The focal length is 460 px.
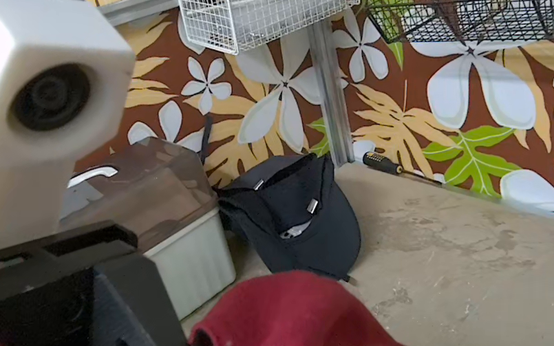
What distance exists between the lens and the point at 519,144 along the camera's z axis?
2.356 feet

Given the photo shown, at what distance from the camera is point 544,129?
0.676 meters

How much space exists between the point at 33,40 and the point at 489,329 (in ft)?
1.844

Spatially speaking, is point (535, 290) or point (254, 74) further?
point (254, 74)

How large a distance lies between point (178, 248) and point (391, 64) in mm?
494

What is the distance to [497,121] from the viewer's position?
732 millimetres

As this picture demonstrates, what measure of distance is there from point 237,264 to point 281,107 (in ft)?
1.061

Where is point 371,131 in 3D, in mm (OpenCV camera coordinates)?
(199, -79, 970)

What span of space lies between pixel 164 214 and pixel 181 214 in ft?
0.083

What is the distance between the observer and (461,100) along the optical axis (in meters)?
0.767

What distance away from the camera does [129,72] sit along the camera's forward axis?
119 mm

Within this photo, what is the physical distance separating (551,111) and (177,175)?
0.536 meters

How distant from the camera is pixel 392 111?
0.898m

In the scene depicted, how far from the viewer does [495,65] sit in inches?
27.39

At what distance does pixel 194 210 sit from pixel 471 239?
0.406 metres

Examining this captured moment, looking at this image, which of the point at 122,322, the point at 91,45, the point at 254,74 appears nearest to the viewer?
the point at 91,45

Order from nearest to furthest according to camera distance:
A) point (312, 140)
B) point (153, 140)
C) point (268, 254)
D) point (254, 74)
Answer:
point (268, 254) → point (153, 140) → point (254, 74) → point (312, 140)

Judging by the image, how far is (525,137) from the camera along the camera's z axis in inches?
27.80

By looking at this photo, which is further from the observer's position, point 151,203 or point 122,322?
point 151,203

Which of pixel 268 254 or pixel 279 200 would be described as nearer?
pixel 268 254

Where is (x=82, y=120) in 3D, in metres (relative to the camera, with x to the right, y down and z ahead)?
(-0.050, -0.013, 0.119)

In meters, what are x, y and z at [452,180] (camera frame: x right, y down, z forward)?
(0.323, 0.014, 0.853)

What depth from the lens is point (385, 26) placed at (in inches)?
32.10
